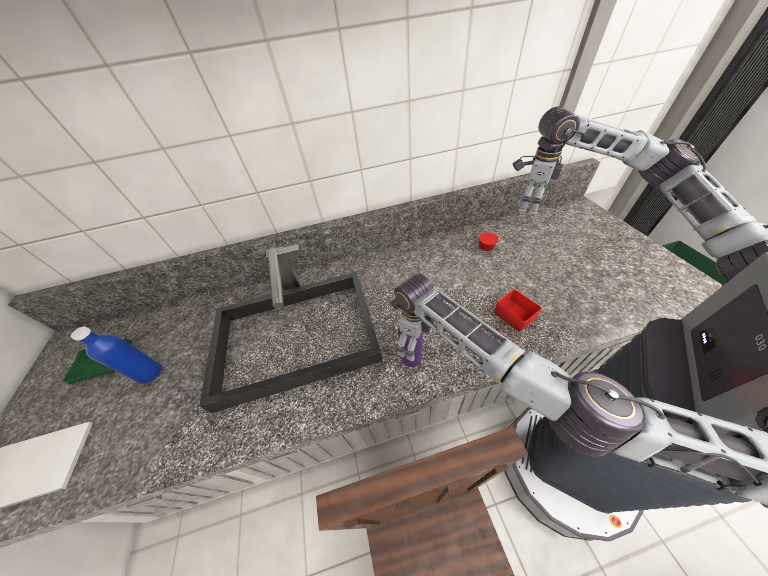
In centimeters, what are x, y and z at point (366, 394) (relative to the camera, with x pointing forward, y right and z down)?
(105.1, -6.8, 41.3)

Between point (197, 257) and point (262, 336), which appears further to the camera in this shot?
point (197, 257)

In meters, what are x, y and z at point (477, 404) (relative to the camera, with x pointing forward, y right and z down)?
(1.645, 0.568, 0.708)

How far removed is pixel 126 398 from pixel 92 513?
387 mm

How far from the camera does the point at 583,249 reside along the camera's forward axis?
1454mm

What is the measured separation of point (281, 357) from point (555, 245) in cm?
152.8

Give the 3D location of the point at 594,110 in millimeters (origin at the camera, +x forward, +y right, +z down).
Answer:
(1428, 1110, -936)

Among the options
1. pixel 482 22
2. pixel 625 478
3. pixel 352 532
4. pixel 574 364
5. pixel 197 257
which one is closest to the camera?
pixel 625 478

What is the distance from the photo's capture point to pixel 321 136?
1.166 metres

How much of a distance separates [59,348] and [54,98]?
3.792 feet

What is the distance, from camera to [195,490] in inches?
53.14

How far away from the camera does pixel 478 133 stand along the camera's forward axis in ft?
4.416

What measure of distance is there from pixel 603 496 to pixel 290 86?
2056mm

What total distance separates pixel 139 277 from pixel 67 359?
49.7 centimetres

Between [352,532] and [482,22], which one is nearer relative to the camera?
[482,22]

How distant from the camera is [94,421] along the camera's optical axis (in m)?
1.080

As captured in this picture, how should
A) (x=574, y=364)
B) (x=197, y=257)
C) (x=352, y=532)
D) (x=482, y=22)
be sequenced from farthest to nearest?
(x=574, y=364)
(x=352, y=532)
(x=197, y=257)
(x=482, y=22)

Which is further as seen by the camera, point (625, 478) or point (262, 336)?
point (262, 336)

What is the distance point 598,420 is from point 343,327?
1.003 m

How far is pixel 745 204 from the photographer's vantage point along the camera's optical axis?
169.3cm

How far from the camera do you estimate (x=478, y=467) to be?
602mm

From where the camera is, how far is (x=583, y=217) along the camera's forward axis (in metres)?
1.629

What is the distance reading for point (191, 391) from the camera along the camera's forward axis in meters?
1.126
